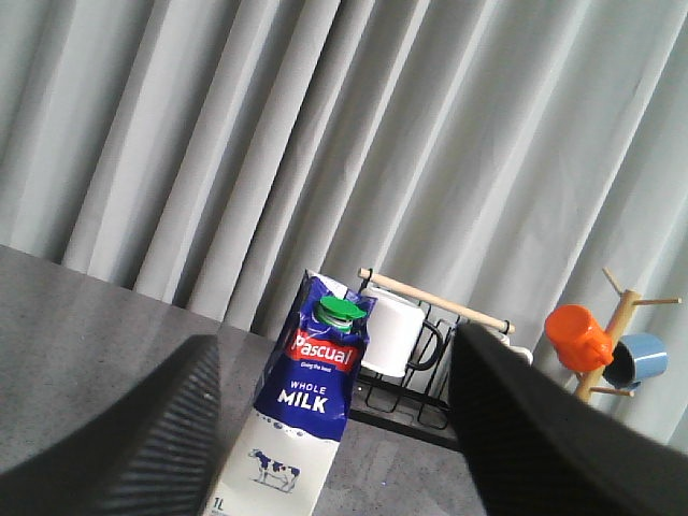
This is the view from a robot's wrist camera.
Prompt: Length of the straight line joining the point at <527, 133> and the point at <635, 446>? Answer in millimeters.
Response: 811 mm

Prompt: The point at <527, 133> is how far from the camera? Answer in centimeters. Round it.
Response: 82 cm

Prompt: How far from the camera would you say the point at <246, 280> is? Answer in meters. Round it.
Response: 0.82 m

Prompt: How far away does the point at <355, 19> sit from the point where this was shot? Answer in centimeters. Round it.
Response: 76 cm

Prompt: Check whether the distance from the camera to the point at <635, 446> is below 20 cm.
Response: yes

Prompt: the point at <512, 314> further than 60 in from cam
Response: no

